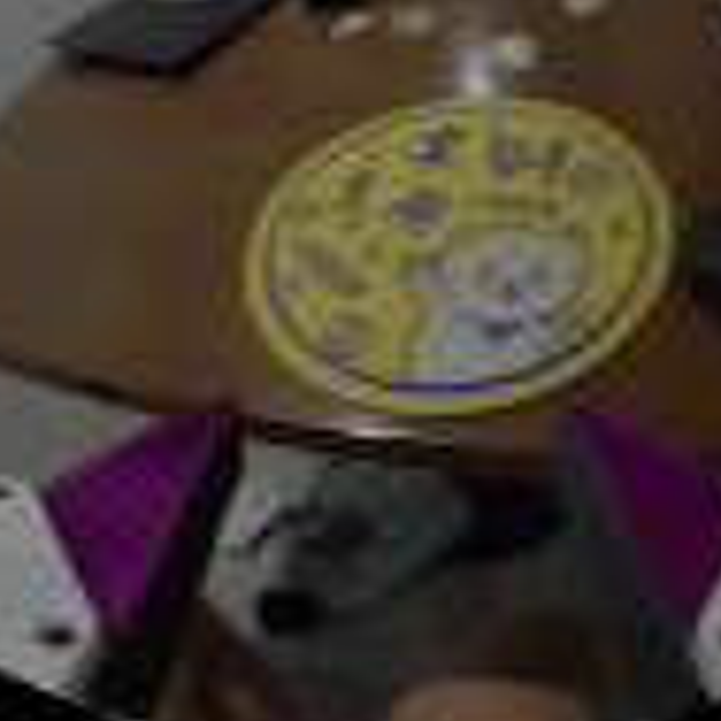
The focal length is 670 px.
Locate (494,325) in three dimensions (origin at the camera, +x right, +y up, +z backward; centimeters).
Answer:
(6.0, 1.4, -29.8)

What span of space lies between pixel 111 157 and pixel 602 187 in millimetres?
342

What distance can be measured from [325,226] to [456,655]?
30.0 cm

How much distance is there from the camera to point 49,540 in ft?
0.316

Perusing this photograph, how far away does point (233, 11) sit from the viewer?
0.538 metres

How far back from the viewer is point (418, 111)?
0.405m

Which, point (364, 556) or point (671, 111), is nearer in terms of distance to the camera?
point (671, 111)

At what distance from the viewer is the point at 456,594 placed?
0.940 metres

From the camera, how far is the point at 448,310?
309mm

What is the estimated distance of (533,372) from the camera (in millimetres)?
280

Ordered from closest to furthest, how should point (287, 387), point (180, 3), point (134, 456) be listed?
point (134, 456)
point (287, 387)
point (180, 3)

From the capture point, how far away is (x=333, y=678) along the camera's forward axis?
0.903m

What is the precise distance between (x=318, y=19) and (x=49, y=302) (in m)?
0.333

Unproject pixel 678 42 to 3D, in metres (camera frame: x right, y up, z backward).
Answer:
(0.223, 0.209, -0.389)

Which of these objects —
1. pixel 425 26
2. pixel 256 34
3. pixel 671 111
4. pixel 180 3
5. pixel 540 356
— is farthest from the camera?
pixel 180 3

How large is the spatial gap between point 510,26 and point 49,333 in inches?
15.18

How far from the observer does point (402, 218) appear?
35.0 cm

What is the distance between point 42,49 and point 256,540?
1793 millimetres

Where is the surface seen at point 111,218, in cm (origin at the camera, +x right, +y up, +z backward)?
(-16.3, 8.5, -40.9)

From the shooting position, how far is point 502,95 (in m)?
0.398

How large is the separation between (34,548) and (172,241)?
1.021 ft

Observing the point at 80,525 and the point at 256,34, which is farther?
the point at 256,34

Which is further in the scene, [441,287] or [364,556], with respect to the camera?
[364,556]
